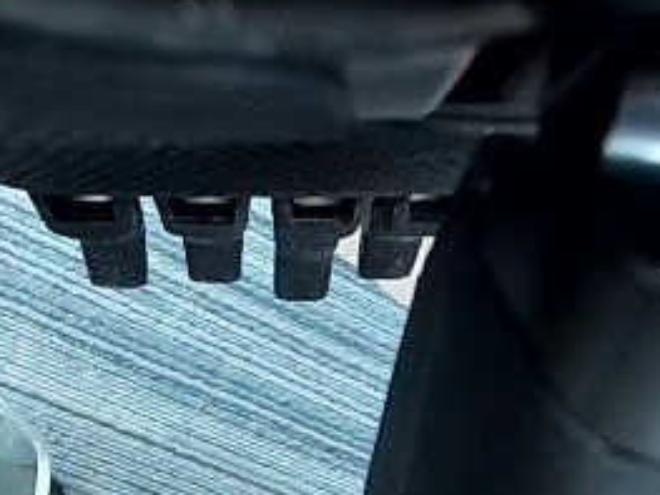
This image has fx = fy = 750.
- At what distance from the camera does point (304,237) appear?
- 120 mm.
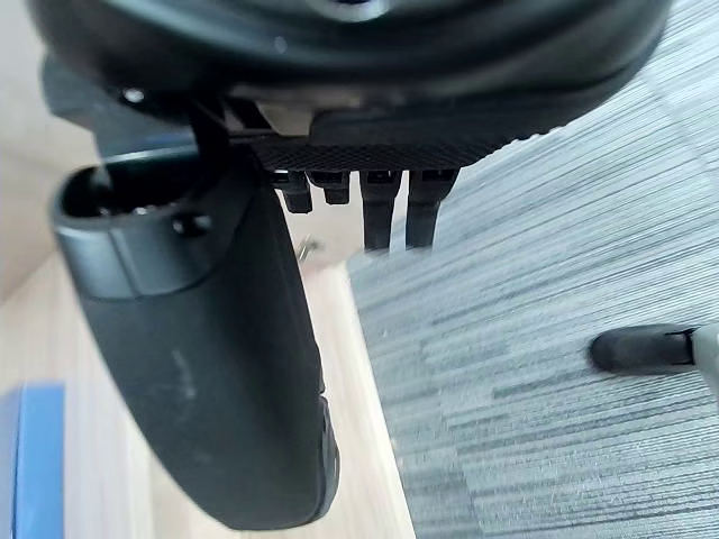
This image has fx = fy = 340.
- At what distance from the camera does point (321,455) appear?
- 91 mm.
